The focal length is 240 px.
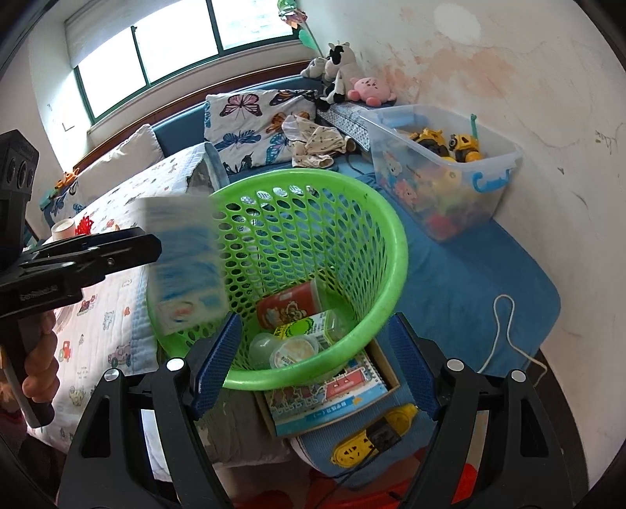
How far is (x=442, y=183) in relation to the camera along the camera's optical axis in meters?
0.477

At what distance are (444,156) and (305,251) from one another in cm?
42.7

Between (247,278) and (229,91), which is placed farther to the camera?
(229,91)

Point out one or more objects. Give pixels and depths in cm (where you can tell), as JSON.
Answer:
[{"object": "clear tub", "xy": [261, 346]}, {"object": "lidded cup", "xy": [294, 350], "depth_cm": 30.0}, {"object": "red packet", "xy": [289, 305], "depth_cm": 37.4}]

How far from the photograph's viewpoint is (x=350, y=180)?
0.900 feet

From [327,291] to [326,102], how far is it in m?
1.048

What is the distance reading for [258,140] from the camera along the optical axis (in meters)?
1.040

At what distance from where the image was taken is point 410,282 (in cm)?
50.7

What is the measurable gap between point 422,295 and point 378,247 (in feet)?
0.977

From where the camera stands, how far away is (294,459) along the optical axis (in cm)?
32.7

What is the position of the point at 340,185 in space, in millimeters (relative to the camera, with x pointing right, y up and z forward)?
(30, 82, 285)

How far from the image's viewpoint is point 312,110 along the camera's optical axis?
3.609ft

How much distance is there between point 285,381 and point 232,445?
17.5 centimetres

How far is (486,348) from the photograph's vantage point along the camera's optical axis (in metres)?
0.364

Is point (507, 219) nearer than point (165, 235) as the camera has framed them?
No

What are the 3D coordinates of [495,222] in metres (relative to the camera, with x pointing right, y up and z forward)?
(0.551, 0.091, 0.583)

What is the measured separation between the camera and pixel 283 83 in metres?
1.086

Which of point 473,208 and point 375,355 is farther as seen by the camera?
point 473,208
